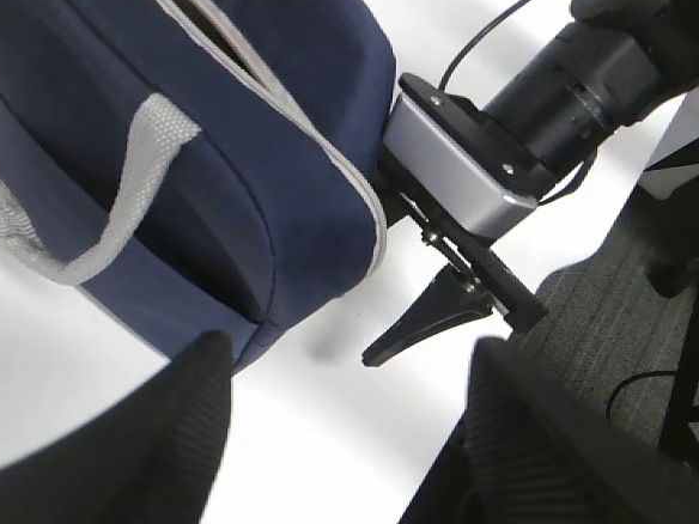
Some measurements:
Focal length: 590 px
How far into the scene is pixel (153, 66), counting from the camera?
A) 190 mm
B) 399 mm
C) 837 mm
A)

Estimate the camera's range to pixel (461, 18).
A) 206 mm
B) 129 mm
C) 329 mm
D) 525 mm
D)

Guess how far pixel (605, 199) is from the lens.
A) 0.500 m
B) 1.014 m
A)

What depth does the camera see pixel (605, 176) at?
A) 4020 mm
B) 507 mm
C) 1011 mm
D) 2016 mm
B)

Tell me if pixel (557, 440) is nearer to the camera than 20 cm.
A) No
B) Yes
B)

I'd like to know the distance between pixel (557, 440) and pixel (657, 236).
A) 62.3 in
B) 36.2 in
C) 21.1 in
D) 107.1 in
A)

